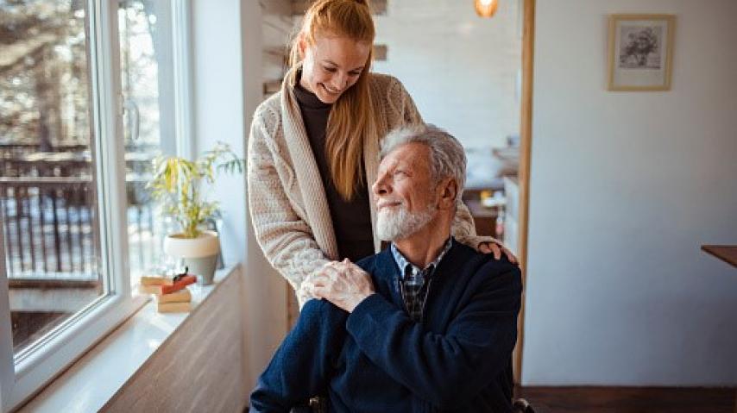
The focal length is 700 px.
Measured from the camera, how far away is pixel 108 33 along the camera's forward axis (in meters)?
2.15

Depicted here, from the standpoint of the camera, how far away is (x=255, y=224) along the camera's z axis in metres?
1.80

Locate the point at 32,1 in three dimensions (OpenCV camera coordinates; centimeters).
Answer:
(-82, -50, 171)

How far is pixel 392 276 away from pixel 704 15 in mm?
2526

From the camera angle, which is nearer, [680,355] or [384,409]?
[384,409]

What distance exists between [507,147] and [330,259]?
4653 millimetres

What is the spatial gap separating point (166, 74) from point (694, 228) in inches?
101

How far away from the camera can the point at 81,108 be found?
2.04 meters

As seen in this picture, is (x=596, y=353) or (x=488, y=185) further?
(x=488, y=185)

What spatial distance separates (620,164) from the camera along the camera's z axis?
133 inches

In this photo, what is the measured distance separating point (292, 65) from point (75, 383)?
96cm

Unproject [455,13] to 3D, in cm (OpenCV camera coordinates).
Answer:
(75, -167, 604)

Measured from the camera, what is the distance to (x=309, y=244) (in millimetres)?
1743

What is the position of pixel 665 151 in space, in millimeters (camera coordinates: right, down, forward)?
(1427, -265, 3359)

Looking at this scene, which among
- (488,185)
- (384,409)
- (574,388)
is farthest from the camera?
(488,185)

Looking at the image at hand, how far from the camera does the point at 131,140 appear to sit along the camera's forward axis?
8.02 ft

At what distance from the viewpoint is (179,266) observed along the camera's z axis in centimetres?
263

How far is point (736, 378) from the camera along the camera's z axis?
11.5 feet

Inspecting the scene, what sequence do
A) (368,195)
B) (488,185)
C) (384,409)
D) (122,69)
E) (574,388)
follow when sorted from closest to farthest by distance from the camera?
(384,409) < (368,195) < (122,69) < (574,388) < (488,185)

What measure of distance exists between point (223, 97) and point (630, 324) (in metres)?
2.24

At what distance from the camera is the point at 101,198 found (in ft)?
7.15

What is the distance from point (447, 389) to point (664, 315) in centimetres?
248
